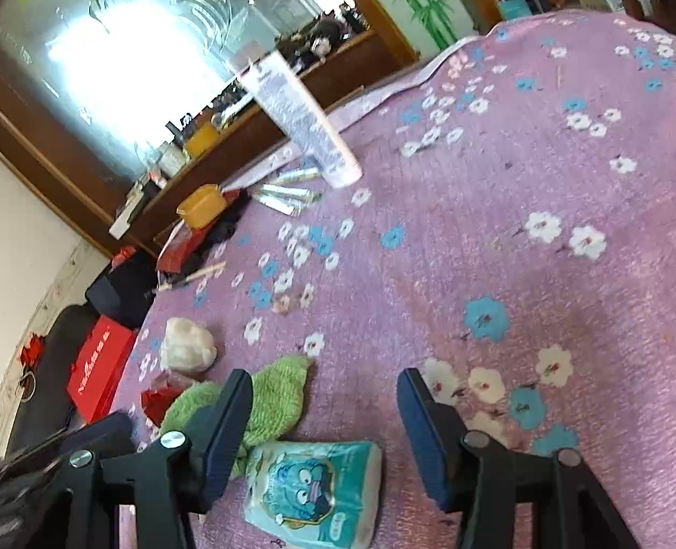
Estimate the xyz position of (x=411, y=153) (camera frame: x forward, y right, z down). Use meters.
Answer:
(0.307, 0.073, -0.120)

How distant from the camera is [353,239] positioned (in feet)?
0.89

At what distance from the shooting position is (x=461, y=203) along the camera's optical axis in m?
0.22

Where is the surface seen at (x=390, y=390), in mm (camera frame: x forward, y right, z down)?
(165, 28, 60)

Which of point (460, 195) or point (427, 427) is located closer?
point (427, 427)

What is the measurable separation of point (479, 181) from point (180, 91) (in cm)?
121.5

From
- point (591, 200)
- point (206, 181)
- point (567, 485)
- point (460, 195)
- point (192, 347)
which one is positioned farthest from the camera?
point (206, 181)

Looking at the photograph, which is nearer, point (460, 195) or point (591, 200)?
point (591, 200)

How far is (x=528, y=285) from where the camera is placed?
15.2 cm

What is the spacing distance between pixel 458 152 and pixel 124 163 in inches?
52.89

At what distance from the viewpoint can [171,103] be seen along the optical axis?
100.1 cm

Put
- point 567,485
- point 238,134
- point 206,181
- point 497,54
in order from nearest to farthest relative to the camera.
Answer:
point 567,485 → point 497,54 → point 238,134 → point 206,181

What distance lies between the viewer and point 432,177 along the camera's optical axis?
0.864 feet

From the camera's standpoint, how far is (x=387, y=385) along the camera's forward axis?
0.549 feet

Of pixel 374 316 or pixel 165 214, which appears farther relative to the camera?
pixel 165 214

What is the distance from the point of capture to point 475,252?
188mm

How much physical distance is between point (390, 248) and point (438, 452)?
0.18 metres

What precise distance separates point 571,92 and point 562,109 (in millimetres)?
34

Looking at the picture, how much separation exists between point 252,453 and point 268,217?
308 mm

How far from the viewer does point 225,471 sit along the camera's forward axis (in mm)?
74

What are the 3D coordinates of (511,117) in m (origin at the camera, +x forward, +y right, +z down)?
(0.248, 0.160, -0.144)

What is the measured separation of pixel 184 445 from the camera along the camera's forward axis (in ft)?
0.23
